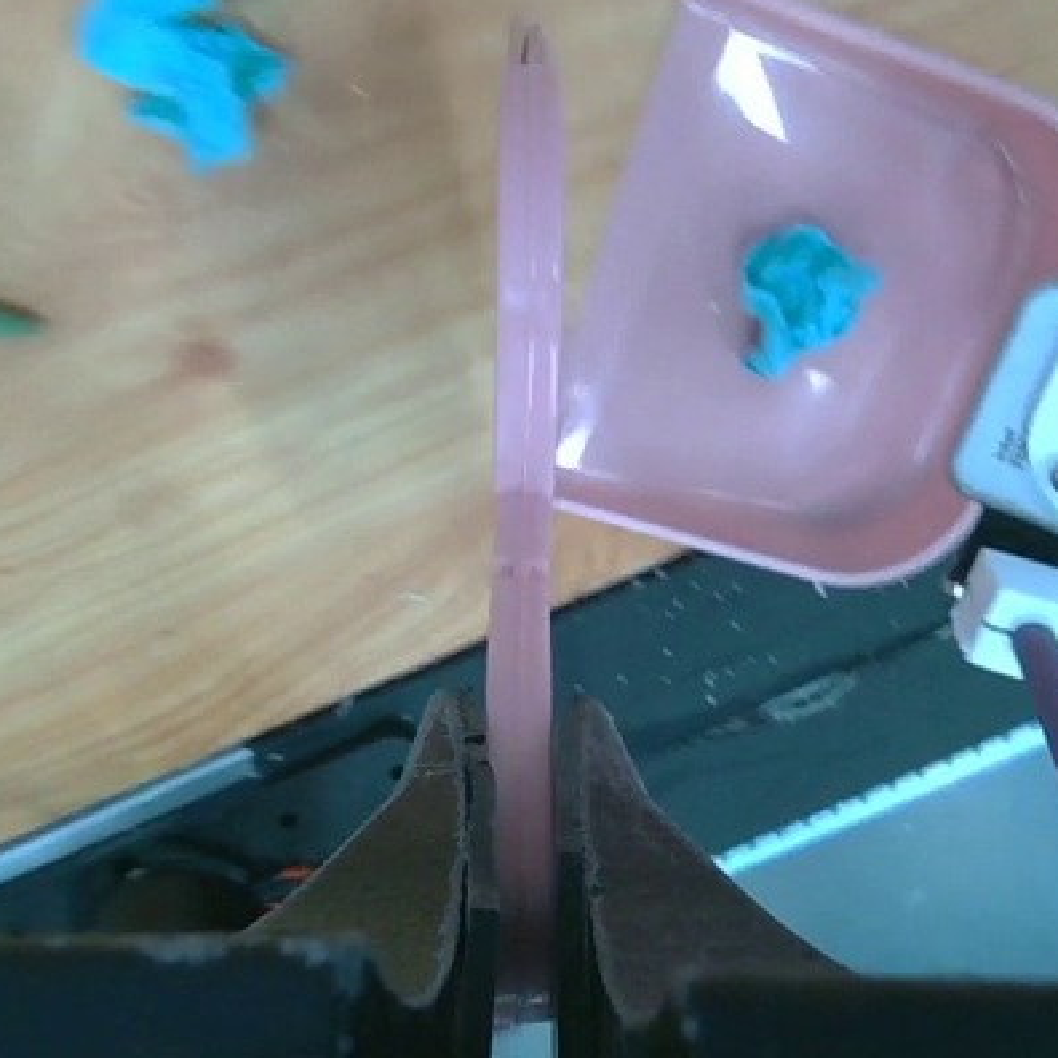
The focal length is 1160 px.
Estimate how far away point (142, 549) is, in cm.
33.6
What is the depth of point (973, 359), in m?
0.34
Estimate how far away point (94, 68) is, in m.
0.28
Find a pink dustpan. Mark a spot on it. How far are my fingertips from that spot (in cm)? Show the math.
Where the fingertips would meet: at (530, 713), depth ≈ 14.9 cm
Pink dustpan: at (816, 124), depth ≈ 30.7 cm
Forward = object depth − fingertip depth = 30.7 − 14.9 = 15.8 cm
Right of the fingertips ≈ 7.5 cm
Down from the fingertips ≈ -13.8 cm
Total distance = √(forward² + right² + down²) = √(15.8² + 7.5² + (-13.8)²) = 22.3 cm
